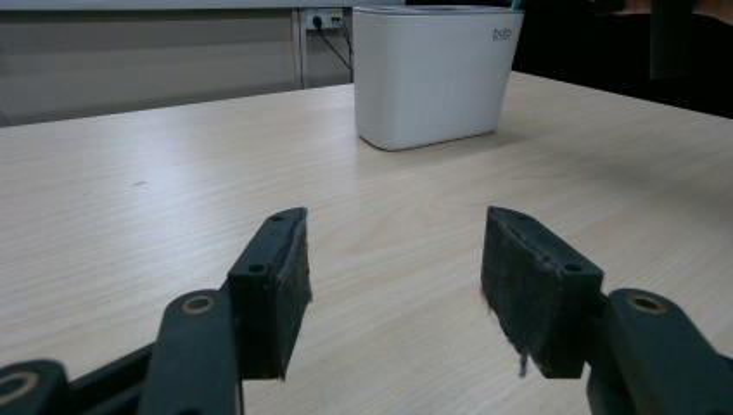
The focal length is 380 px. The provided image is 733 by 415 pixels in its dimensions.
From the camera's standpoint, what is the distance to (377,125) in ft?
1.081

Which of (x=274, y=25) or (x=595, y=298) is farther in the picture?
(x=274, y=25)

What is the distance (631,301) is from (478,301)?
0.119 m

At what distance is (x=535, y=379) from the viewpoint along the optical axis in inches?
5.76

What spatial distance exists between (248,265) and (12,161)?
35.4cm

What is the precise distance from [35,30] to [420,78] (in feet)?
4.826

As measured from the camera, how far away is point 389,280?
0.193m

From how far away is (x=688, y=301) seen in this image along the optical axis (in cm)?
18.5

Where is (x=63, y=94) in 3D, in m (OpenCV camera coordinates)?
(-1.053, -0.393, 1.290)

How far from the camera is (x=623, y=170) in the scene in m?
0.318

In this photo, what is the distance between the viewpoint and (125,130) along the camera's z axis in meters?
0.373

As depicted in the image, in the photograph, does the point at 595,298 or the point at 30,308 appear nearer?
the point at 595,298

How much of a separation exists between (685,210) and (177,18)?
158.9cm

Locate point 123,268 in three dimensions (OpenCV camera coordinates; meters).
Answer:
(-0.126, 0.032, 0.194)

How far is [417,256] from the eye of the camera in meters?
0.210

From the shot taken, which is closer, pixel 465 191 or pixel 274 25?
pixel 465 191

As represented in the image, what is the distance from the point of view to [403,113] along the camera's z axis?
317 mm

